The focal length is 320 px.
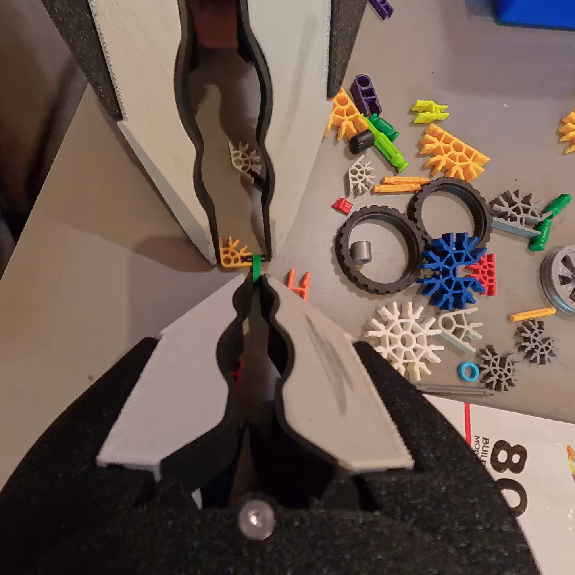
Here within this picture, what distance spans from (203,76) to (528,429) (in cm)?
23.5

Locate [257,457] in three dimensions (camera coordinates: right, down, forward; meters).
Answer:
(-0.014, 0.074, 0.134)

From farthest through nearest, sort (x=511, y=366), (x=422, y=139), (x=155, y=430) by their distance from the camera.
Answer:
(x=422, y=139) → (x=511, y=366) → (x=155, y=430)

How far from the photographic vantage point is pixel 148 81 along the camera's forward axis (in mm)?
103

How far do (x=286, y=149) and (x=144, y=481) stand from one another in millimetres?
108

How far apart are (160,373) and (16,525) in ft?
0.126

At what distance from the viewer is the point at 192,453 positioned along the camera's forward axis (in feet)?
0.203

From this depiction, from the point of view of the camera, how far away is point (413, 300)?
6.69 inches

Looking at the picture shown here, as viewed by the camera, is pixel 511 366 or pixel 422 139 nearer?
pixel 511 366

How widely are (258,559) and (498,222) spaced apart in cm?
19.6

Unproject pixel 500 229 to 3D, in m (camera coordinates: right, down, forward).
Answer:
(0.114, -0.030, 0.192)

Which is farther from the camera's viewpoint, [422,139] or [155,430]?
[422,139]

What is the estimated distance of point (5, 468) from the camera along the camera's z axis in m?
0.112

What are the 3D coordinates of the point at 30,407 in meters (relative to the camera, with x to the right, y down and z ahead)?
(-0.105, 0.049, 0.119)

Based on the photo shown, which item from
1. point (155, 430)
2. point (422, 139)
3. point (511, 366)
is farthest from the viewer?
point (422, 139)

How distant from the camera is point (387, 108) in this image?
195mm

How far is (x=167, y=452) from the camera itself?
60 mm

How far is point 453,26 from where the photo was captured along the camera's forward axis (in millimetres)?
220

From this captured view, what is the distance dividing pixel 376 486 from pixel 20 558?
2.34 inches

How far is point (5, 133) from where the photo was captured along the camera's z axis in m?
0.267

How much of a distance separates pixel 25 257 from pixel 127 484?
126mm

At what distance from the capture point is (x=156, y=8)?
3.76 inches
